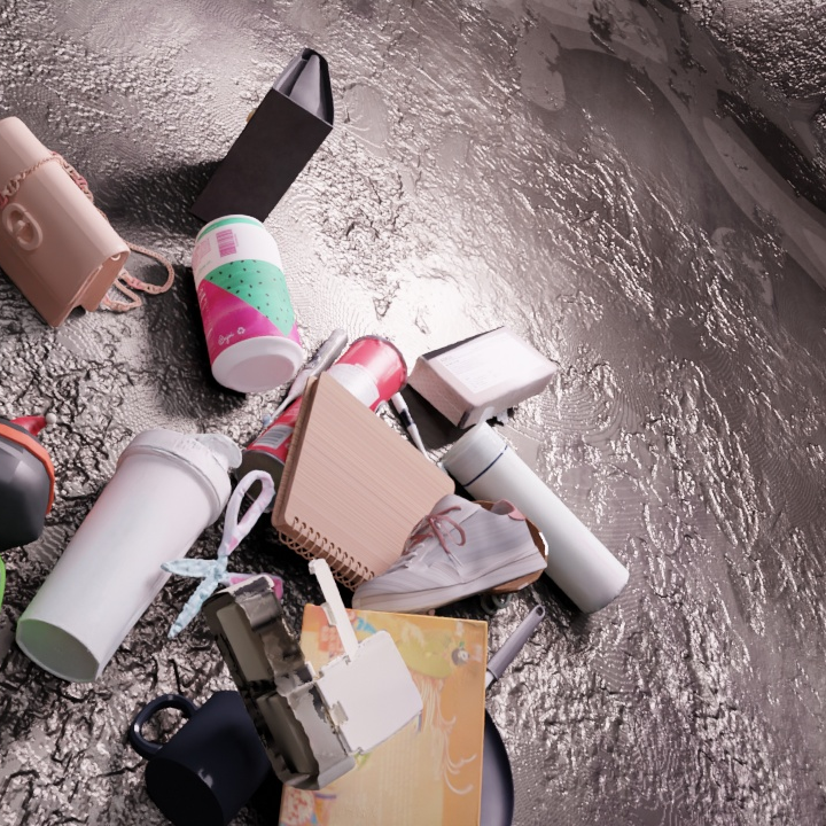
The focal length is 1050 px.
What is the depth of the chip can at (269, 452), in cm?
102.3
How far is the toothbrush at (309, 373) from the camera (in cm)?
107.4
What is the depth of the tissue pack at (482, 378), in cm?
121.7
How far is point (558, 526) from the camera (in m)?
1.094
